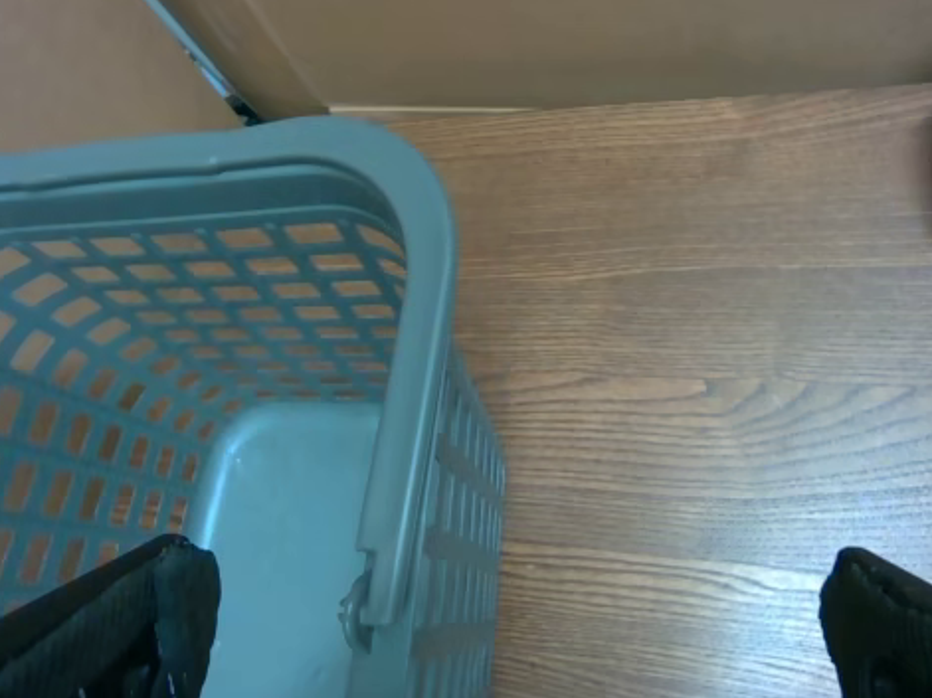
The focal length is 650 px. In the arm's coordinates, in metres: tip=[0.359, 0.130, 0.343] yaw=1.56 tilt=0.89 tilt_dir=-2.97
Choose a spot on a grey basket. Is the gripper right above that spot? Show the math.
Grey basket: at (169, 364)
Spot straight below the gripper: (627, 620)
Offset right in the image ≈ -0.282 m
Offset up in the image ≈ 0.150 m
Image right, in the arm's axes = (cos(yaw), sin(yaw)) = (cos(1.56), sin(1.56)) = (0.011, 1.000)
Image up, in the arm's axes = (-sin(yaw), cos(yaw)) = (-1.000, 0.011)
Move = offset right * image right + offset up * image up = -0.282 * (0.011, 1.000) + 0.150 * (-1.000, 0.011) = (-0.153, -0.280) m
Goal = tip + move = (0.359, 0.130) + (-0.153, -0.280) = (0.206, -0.150) m
Length of the move = sqrt((-0.153)^2 + (-0.280)^2) = 0.319 m
Lined up (within 0.02 m)? 0.319 >= 0.02, so no
